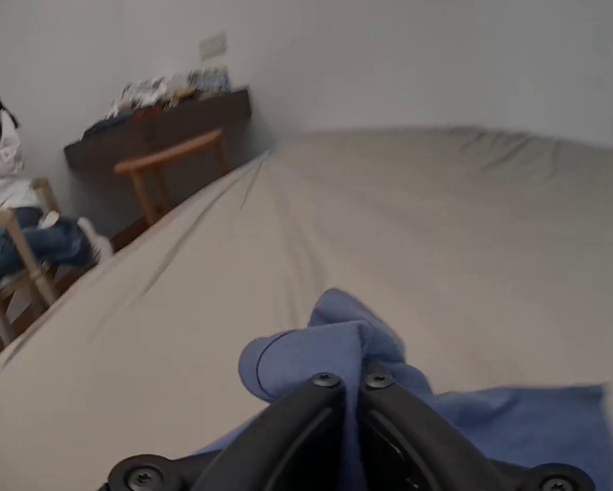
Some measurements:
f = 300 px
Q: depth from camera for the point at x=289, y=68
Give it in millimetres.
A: It's roughly 1158 millimetres from the lens.
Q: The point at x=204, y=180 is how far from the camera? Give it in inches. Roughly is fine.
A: The point at x=204, y=180 sits about 47 inches away.
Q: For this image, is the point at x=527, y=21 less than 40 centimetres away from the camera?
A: nope
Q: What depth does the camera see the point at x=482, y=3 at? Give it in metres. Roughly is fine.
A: About 0.69 metres from the camera.
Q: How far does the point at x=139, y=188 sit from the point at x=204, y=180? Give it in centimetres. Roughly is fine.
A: Estimated: 33 centimetres.
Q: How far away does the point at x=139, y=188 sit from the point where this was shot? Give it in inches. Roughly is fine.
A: I'd say 35 inches.
